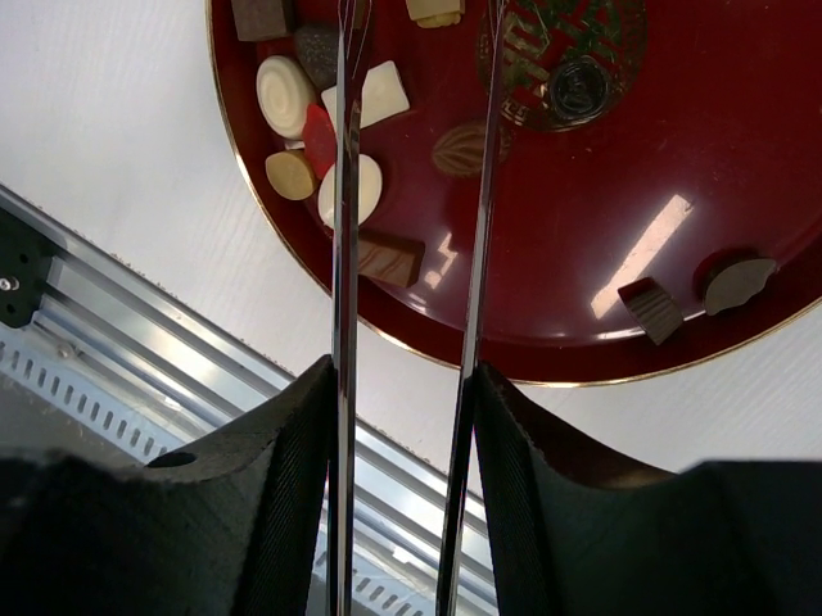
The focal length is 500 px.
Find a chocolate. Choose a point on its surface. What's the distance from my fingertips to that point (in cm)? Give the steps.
Where the fingertips would meet: at (403, 368), depth ≈ 14.9 cm
Chocolate: at (389, 259), depth ≈ 24.5 cm
Ahead = object depth - fingertip depth = 24.5 - 14.9 = 9.6 cm
Right of the fingertips ≈ -0.8 cm
Down from the fingertips ≈ -4.1 cm
Straight-line distance = √(ahead² + right² + down²) = √(9.6² + (-0.8)² + (-4.1)²) = 10.5 cm
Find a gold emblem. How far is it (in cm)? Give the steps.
Pixel: (552, 35)
Edges: (505, 65), (640, 65)
Apparent size = 640 - 505 = 135 px
Real size ≈ 5.6 cm
Distance from the camera = focal length · real size / apparent size = 500 · 5.6 / 135 = 20.7 cm
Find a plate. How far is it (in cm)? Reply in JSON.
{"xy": [663, 121], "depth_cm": 21.3}
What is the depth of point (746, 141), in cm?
20.9
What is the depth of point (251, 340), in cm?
30.1
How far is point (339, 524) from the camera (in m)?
0.119
